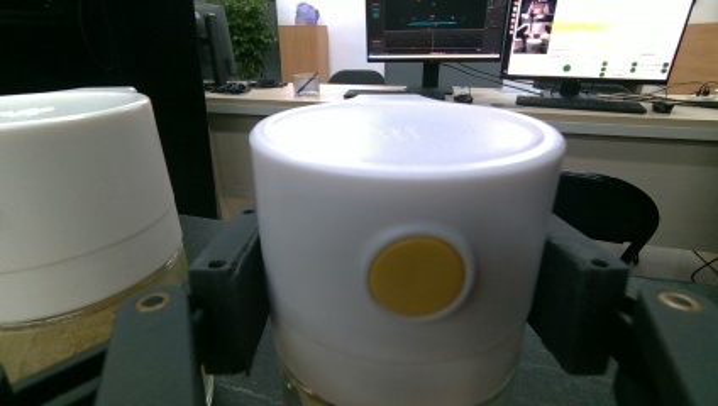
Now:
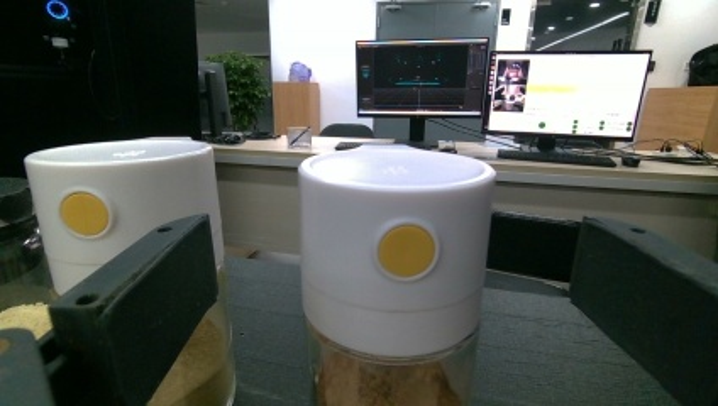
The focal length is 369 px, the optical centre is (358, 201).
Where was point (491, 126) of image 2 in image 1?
[511, 69]
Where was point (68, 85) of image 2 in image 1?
[59, 32]
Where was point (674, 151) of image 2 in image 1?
[712, 95]
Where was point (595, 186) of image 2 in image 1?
[620, 135]
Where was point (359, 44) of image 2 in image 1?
out of view
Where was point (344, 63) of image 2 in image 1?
[353, 3]
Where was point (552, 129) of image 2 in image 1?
[578, 72]
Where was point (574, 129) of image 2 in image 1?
[603, 72]
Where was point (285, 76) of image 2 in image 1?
[291, 19]
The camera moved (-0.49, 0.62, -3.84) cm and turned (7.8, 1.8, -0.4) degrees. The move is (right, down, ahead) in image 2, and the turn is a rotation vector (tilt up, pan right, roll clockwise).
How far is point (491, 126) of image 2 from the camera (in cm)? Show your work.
Same point in image 1: (511, 69)
Lens distortion: small
Corrected for the turn = (511, 69) rotated by (-7.8, -1.8, 0.4) degrees = (493, 126)
Disparity in x = 493 - 491 = 2 px, too small to triangulate
Depth: about 162.3 cm
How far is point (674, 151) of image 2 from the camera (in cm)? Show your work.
Same point in image 1: (712, 95)
Lens distortion: small
Corrected for the turn = (712, 95) rotated by (-7.8, -1.8, 0.4) degrees = (682, 152)
Disparity in x = 682 - 674 = 8 px, too small to triangulate
Depth: about 157.1 cm
